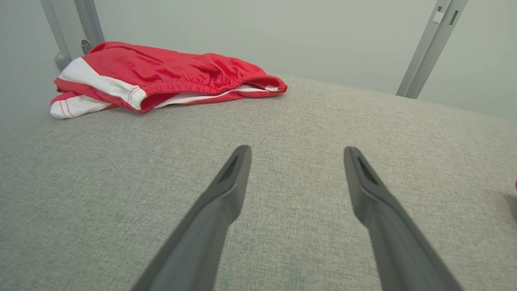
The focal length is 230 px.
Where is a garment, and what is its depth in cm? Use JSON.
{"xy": [138, 78], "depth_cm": 28.7}
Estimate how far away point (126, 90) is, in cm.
25.6
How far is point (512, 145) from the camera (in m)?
0.322
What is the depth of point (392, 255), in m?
0.063
